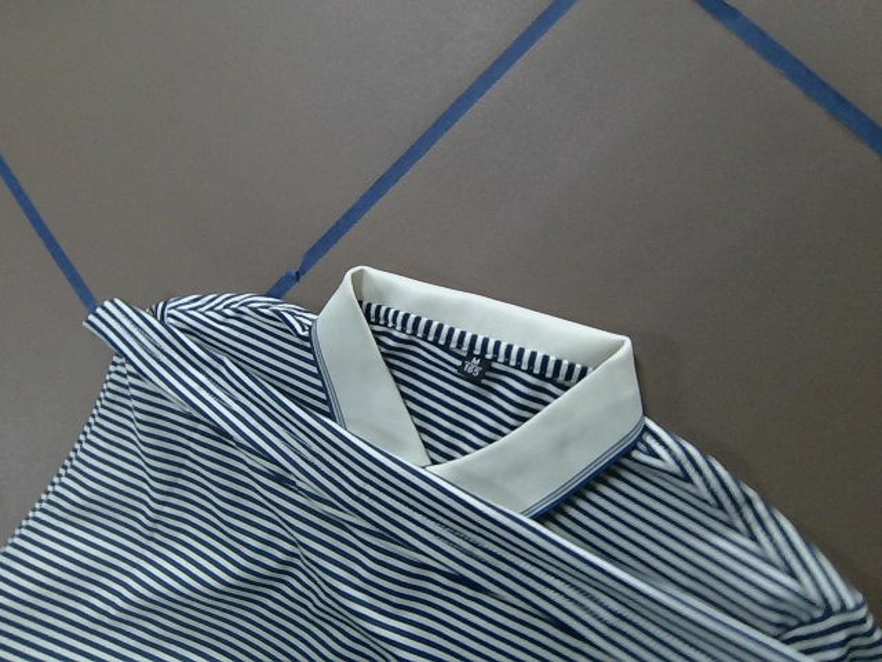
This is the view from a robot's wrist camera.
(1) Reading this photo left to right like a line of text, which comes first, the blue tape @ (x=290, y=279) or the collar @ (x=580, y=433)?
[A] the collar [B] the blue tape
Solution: B
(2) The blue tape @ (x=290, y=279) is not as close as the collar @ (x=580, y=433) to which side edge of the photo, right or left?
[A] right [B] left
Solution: A
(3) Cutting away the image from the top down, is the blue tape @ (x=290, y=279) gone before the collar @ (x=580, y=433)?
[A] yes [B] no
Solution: A
